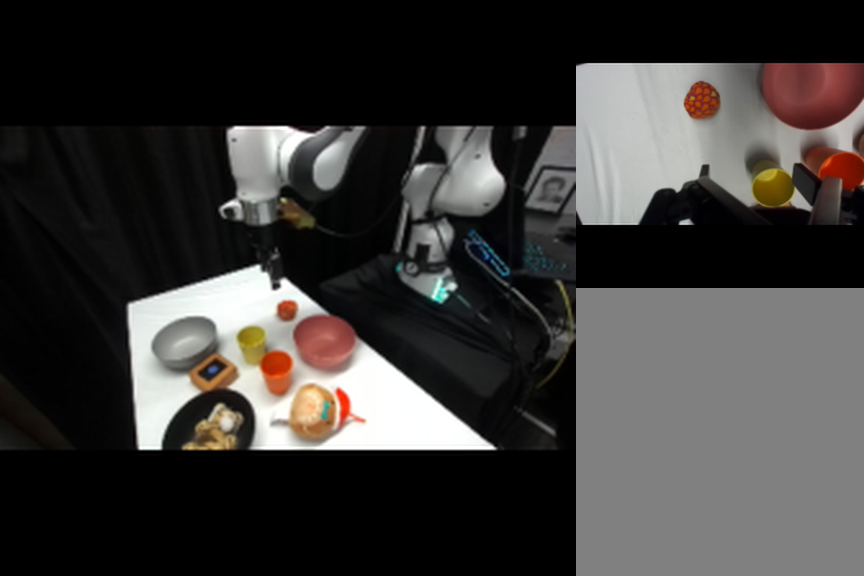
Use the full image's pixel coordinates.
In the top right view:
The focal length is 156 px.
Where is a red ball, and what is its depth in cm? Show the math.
Position in the image: (701, 99)
Opposite edges: (694, 118), (711, 85)
Apparent size = sqrt((711 - 694)^2 + (118 - 85)^2) = 37 px
True size: about 7.0 cm
Distance = focal length * true size / apparent size = 156 * 7.0 / 37 = 29.5 cm
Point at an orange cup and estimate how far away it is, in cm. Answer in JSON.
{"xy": [842, 169], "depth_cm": 31.3}
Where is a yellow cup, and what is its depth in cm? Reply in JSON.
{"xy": [773, 184], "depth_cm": 34.3}
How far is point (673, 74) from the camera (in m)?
0.325
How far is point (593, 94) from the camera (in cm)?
34.7
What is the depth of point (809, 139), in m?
0.337
